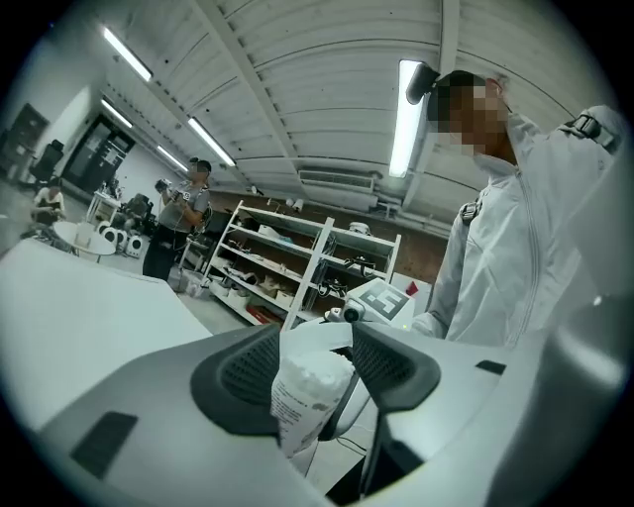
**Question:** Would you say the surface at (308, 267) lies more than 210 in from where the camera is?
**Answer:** Nope.

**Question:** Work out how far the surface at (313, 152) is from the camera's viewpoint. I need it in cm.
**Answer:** That's 239.7 cm.

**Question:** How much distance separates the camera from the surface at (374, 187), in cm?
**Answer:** It's about 265.9 cm away.

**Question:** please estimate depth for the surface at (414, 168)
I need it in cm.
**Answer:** I'd estimate 187.6 cm.

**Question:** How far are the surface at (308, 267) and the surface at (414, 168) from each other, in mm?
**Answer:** It's about 2218 mm.

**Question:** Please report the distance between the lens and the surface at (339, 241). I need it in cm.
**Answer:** Somewhere near 283.2 cm.

